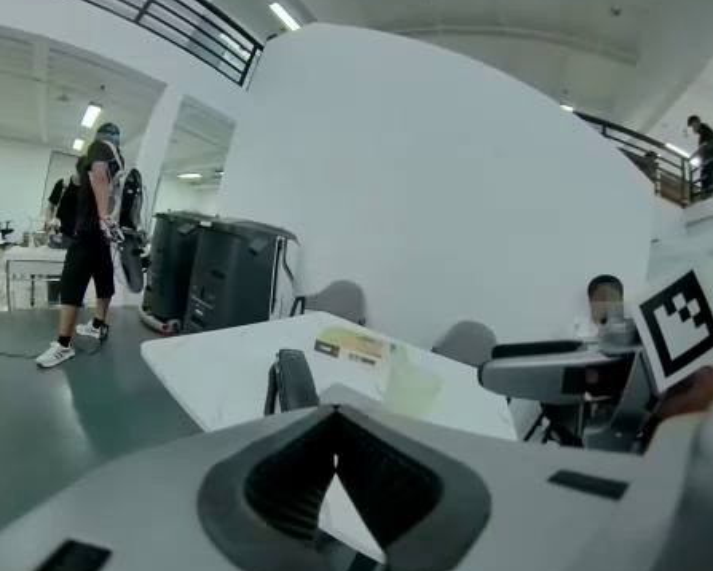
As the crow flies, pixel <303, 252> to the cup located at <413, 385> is 1.80 m.
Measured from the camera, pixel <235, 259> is 1.31 m away.
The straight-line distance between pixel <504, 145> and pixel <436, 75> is 0.83 m.
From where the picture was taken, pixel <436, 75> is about 1.55 m away.
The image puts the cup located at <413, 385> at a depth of 0.32 m.
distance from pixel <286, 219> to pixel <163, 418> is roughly 1.78 m
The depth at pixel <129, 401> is 0.89 m.
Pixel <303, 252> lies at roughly 2.00 m from the camera.
